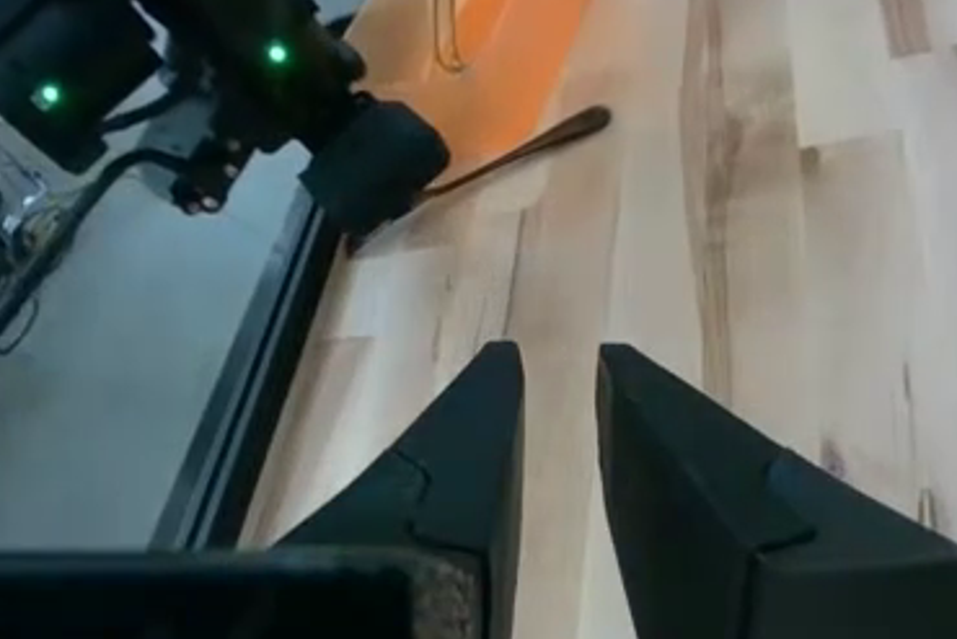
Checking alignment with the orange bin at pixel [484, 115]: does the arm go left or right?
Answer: Left
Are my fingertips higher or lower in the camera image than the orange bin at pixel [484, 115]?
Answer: Lower
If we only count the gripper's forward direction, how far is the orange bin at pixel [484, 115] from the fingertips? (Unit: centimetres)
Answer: Roughly 37.5 centimetres
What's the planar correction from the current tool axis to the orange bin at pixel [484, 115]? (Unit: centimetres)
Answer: Left: 1.1 centimetres, down: 4.6 centimetres
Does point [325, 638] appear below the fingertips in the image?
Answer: Yes
